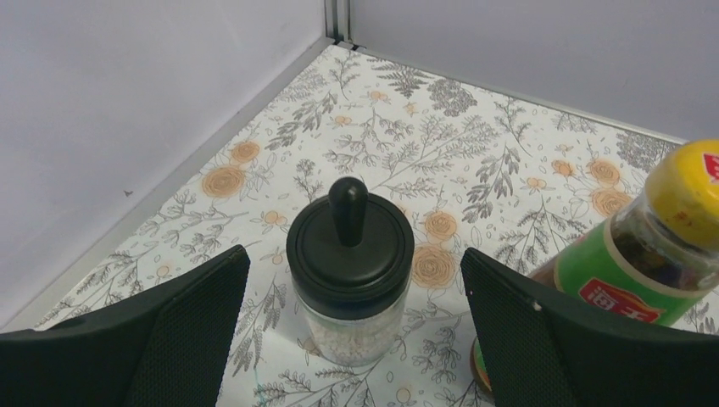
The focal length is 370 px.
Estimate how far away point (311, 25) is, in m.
0.496
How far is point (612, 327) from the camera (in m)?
0.070
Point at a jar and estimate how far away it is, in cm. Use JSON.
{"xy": [638, 267], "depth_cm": 10.9}
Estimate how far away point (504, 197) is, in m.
0.329
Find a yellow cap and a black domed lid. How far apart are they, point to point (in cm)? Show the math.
Yellow cap: at (682, 181), depth ≈ 9.1 cm
Black domed lid: at (350, 237), depth ≈ 16.2 cm
Difference in the image plane ≈ 8.9 cm
Depth difference = 16.2 − 9.1 = 7.1 cm
Straight-line distance = √(difference in the image plane² + depth difference²) = √(8.9² + 7.1²) = 11.4 cm
